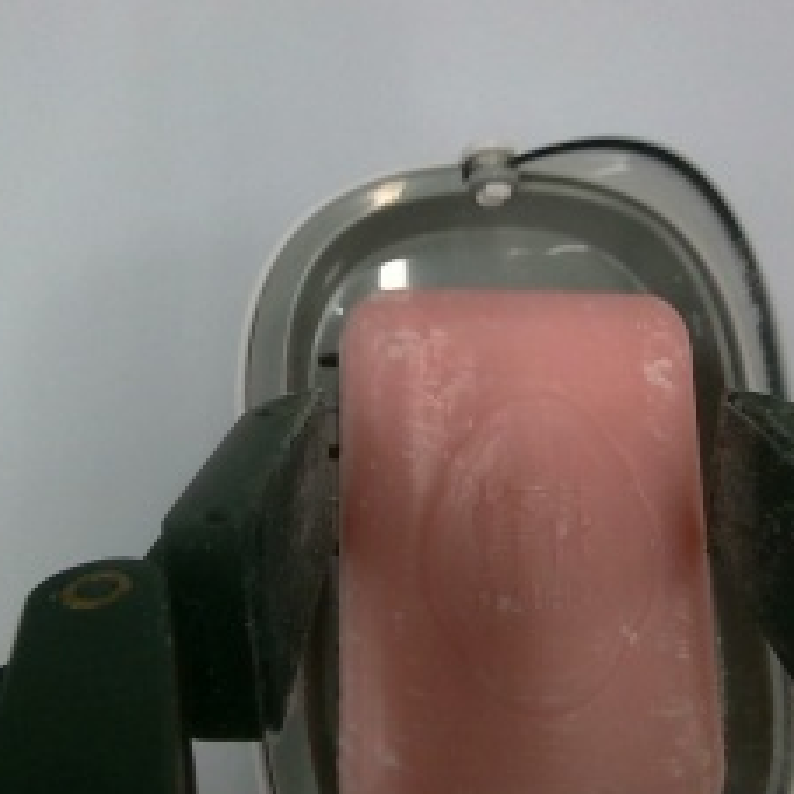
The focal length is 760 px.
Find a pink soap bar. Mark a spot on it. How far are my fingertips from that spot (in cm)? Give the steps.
Where the fingertips would meet: pixel (524, 456), depth ≈ 11.2 cm
Pink soap bar: pixel (533, 704), depth ≈ 8.7 cm
Forward = object depth - fingertip depth = 8.7 - 11.2 = -2.5 cm
Right of the fingertips ≈ -0.1 cm
Down from the fingertips ≈ 2.7 cm
Straight-line distance = sqrt(forward^2 + right^2 + down^2) = sqrt((-2.5)^2 + (-0.1)^2 + 2.7^2) = 3.7 cm
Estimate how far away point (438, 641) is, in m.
0.088
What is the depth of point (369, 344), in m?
0.095
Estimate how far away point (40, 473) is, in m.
0.173
